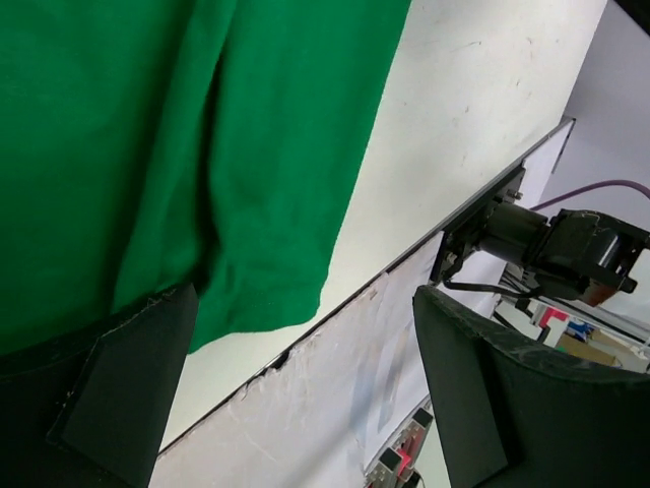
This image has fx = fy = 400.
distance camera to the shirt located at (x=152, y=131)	12.6 cm.
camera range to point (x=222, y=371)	21.9 cm.
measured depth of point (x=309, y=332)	27.7 cm.
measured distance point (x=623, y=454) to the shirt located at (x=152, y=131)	13.4 cm.
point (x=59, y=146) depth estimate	10.9 cm.
